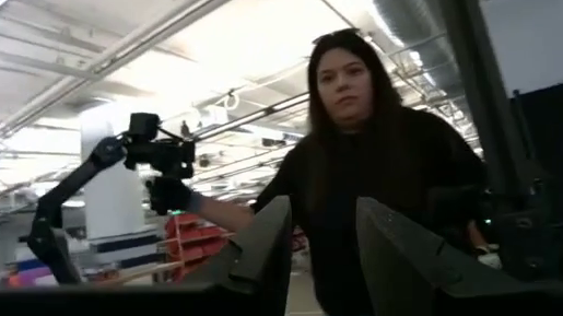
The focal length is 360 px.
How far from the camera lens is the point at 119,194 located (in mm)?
3251

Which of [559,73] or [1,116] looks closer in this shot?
[559,73]

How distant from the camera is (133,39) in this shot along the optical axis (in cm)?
309.6

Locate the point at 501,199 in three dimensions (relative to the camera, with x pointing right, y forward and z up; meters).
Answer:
(0.118, 0.186, -0.022)

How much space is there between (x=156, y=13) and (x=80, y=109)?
1.888m

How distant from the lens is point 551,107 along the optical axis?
8.736 feet

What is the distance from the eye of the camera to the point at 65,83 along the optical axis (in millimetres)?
3668

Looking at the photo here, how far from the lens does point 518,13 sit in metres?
2.954

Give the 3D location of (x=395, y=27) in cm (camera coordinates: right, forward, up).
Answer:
(108.1, 329.6, 123.7)

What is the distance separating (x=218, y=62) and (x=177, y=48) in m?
0.537

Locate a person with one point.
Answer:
[378,168]

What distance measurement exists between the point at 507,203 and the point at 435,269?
15.2cm

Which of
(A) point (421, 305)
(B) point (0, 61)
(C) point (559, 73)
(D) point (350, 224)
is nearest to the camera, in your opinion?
(A) point (421, 305)

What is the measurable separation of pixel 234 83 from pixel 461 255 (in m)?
4.690

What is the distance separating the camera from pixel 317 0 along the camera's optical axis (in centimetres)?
330.3

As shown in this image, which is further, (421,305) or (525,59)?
(525,59)

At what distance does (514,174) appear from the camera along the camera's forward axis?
18.3 centimetres

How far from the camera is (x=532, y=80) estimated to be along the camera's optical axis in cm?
290.1
